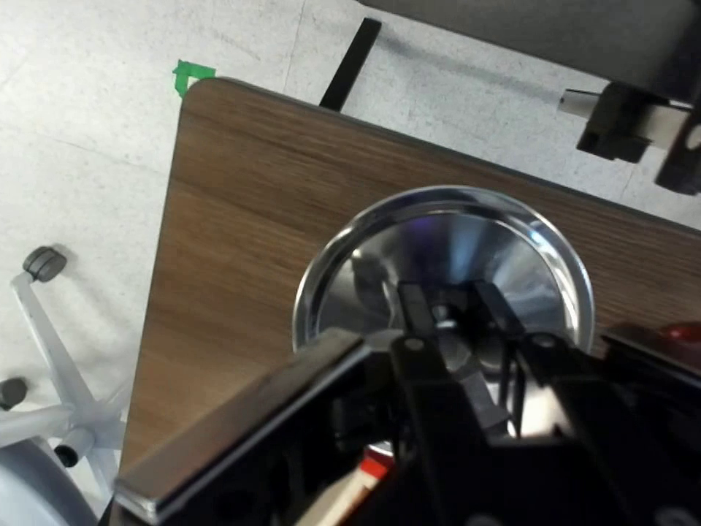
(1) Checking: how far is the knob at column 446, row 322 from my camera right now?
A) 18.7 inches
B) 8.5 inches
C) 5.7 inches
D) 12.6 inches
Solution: C)
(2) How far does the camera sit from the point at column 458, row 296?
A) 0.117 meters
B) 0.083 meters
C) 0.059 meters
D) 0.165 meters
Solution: D)
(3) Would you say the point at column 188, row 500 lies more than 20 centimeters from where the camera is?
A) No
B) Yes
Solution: A)
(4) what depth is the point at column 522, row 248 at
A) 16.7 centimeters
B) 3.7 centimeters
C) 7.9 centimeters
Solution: A)
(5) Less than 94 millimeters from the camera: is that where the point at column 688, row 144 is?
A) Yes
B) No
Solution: B)
